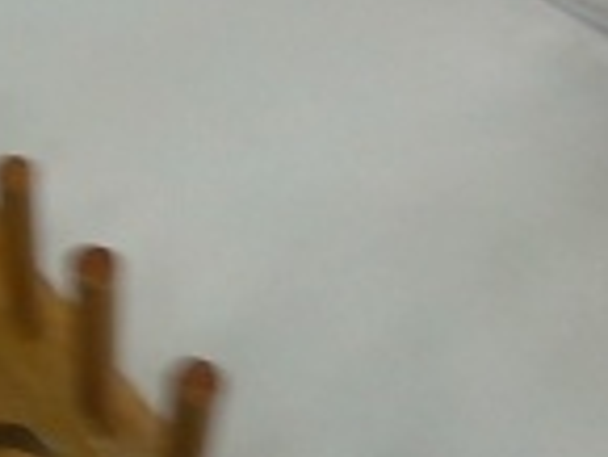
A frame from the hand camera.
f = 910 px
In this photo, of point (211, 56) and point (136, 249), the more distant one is point (211, 56).
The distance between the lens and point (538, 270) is 0.283 m.
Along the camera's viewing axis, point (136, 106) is 0.303 m out.
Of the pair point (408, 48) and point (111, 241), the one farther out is point (408, 48).
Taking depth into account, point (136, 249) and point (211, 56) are 0.089 m apart.
